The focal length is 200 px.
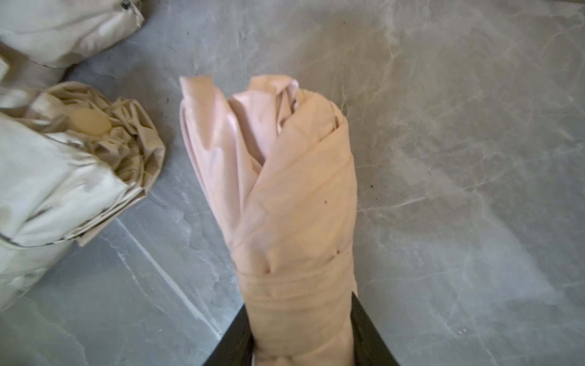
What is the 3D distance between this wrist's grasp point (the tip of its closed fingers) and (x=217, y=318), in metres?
0.088

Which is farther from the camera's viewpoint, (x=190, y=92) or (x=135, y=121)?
(x=135, y=121)

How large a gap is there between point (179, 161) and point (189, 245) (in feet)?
0.190

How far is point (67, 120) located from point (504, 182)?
0.827ft

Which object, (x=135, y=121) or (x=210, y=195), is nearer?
(x=210, y=195)

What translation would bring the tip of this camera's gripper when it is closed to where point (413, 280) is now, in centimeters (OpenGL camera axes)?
(7.3, -0.7, -3.6)

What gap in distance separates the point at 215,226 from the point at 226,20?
13.7cm

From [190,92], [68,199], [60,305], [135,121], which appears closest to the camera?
[190,92]

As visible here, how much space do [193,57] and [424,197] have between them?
7.21 inches

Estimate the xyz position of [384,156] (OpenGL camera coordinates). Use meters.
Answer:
(0.056, 0.017, -0.134)

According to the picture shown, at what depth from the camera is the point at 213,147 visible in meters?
0.065

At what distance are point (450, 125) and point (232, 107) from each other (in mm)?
133

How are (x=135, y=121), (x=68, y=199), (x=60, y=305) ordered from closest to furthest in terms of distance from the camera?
(x=68, y=199) < (x=135, y=121) < (x=60, y=305)

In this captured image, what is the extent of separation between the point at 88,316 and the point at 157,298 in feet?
0.201

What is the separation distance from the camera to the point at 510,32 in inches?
4.94

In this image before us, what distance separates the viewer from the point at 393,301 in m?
0.133

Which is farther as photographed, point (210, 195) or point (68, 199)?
point (68, 199)

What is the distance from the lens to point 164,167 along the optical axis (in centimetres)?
15.2

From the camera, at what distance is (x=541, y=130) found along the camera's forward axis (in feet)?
0.404

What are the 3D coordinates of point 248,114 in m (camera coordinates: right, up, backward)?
(-0.016, 0.020, -0.065)

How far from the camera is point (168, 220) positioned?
152mm

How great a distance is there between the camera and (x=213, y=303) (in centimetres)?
14.8

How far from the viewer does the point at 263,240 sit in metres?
0.064

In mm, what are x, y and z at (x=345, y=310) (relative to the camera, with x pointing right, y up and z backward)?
(17, -43, -75)

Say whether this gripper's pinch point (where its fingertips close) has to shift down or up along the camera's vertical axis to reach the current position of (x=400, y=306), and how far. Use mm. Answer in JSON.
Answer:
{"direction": "down", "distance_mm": 23}

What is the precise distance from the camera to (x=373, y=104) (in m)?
0.135

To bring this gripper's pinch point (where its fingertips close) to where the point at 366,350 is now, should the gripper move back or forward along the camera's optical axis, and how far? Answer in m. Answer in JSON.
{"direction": "back", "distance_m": 0.033}
